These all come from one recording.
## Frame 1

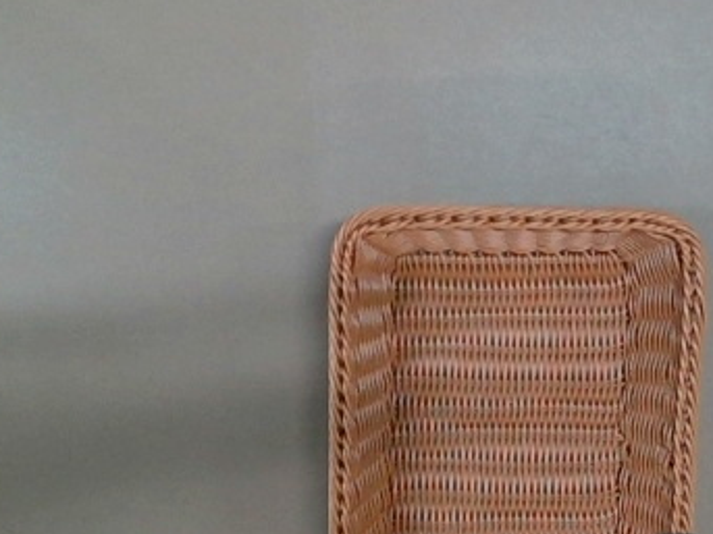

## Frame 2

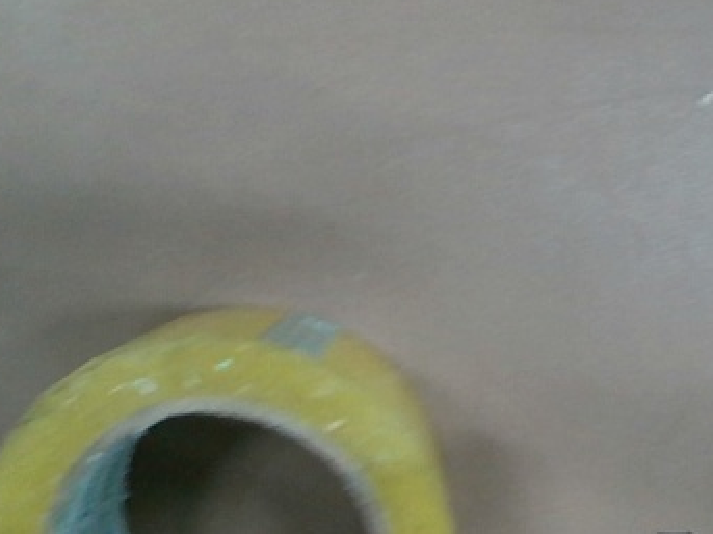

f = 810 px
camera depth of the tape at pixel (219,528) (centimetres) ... 22.8
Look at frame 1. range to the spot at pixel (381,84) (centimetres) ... 56.3
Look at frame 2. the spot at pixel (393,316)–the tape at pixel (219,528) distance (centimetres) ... 7.6
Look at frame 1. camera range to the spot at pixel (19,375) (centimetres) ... 62.3
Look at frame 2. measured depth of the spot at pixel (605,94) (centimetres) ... 20.8
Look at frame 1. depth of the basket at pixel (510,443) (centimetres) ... 57.2
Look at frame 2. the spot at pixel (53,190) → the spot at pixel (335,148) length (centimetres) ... 7.5
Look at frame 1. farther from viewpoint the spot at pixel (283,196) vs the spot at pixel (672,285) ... spot at pixel (283,196)
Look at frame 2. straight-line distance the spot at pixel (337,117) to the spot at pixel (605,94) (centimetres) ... 7.2
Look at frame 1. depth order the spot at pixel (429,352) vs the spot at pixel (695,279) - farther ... spot at pixel (429,352)
